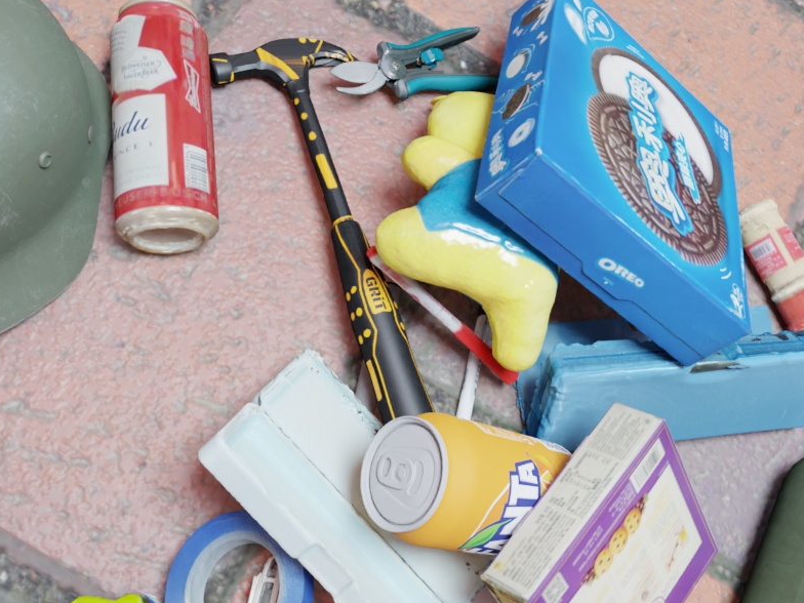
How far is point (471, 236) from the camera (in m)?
0.616
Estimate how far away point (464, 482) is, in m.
0.549
